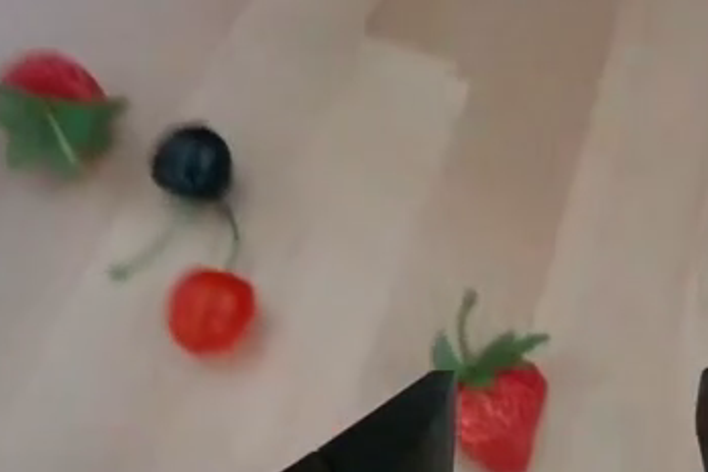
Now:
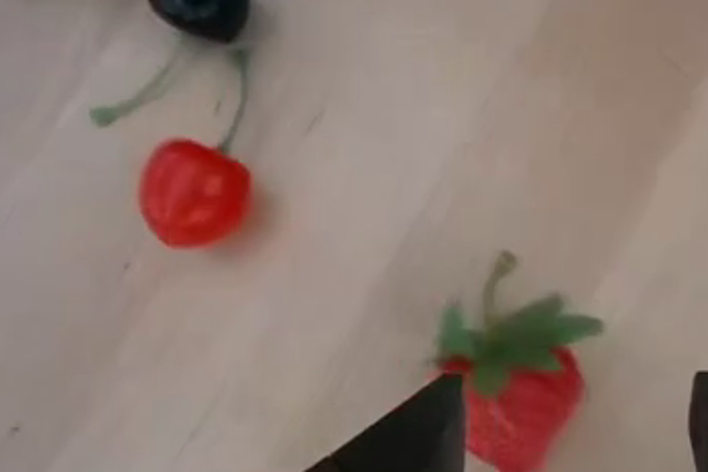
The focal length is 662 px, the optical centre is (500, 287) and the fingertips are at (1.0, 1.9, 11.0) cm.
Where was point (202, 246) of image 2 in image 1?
[219, 350]
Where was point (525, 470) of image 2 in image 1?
[517, 466]
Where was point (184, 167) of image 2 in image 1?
[203, 290]
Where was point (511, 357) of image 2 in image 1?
[487, 370]
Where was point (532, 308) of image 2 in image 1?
[492, 340]
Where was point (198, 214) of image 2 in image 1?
[216, 326]
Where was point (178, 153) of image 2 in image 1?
[198, 279]
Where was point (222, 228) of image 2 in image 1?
[234, 335]
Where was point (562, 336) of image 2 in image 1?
[523, 349]
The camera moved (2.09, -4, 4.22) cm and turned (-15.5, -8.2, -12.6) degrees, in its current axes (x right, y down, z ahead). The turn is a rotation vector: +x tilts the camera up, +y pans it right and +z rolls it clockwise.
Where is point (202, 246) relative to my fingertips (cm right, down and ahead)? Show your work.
Match in image 1: (219, 350)
Lens distortion: small
Corrected for the turn = (219, 350) rotated by (15.5, 8.2, 12.6) degrees = (333, 120)
Parallax in x = 333 - 202 = 131 px
Pixels from centre = 333 - 500 = -167 px
Depth = (focal length * move right - pixels from centre * move ahead) / parallax = (662 * 2.09 - (-167) * 4.22) / 131 = (1383.58 - (-704.74)) / 131 = 2088.32 / 131 = 15.9 cm
Right of the camera = (x - centre x) * depth / focal length = (202 - 500) * 15.9 / 662 = -7.2 cm
Down from the camera = (y - centre y) * depth / focal length = (246 - 287) * 15.9 / 662 = -1.0 cm
Offset = (right, down, depth) - fingertips = (-7.2, -1.0, 15.9) - (1.0, 1.9, 11.0) = (-8.2, -2.9, 4.9) cm
Is that point where the fingertips would close? no
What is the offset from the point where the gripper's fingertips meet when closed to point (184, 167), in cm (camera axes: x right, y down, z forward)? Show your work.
Match in image 1: (203, 290)
Lens distortion: small
Corrected for the turn = (203, 290) rotated by (15.5, 8.2, 12.6) degrees = (325, 57)
Parallax in x = 325 - 184 = 141 px
Pixels from centre = 325 - 500 = -175 px
Depth = (focal length * move right - pixels from centre * move ahead) / parallax = (662 * 2.09 - (-175) * 4.22) / 141 = (1383.58 - (-738.5)) / 141 = 2122.08 / 141 = 15.1 cm
Right of the camera = (x - centre x) * depth / focal length = (184 - 500) * 15.1 / 662 = -7.2 cm
Down from the camera = (y - centre y) * depth / focal length = (167 - 287) * 15.1 / 662 = -2.7 cm
Offset = (right, down, depth) - fingertips = (-7.2, -2.7, 15.1) - (1.0, 1.9, 11.0) = (-8.2, -4.6, 4.1) cm
Is that point where the fingertips would close? no
